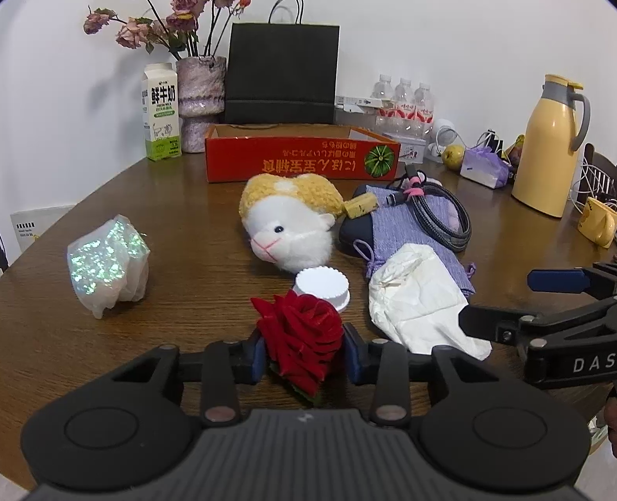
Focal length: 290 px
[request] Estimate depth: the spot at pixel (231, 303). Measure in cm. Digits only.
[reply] 20.2
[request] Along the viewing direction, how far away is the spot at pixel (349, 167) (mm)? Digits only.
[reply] 479
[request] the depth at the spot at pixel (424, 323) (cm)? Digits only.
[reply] 17.7
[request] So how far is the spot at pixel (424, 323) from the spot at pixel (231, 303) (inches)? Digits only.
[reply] 5.3
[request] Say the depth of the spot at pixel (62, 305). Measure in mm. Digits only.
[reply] 174
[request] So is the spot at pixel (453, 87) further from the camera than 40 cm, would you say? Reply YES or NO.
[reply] YES
